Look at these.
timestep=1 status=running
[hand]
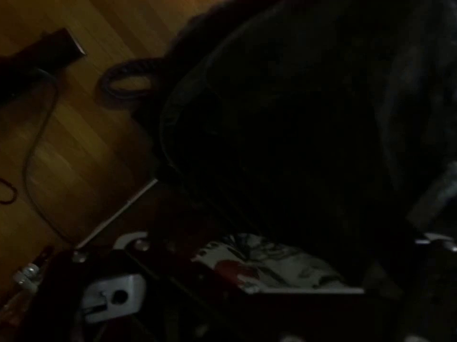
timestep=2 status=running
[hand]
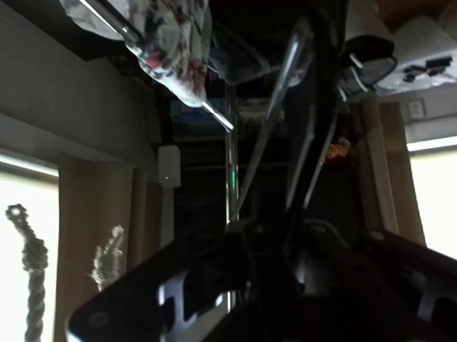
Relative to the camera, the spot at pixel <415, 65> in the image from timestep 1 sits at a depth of 9.9 inches.
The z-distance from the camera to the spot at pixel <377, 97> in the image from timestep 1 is 11.3 inches.
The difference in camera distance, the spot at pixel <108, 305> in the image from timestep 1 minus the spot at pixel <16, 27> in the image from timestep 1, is -28.4 inches.
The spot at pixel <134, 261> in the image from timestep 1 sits 4.1 inches from the camera.
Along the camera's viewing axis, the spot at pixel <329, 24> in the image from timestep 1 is 12.0 inches out.
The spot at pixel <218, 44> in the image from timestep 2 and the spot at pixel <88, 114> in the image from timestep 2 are 46.2 inches apart.
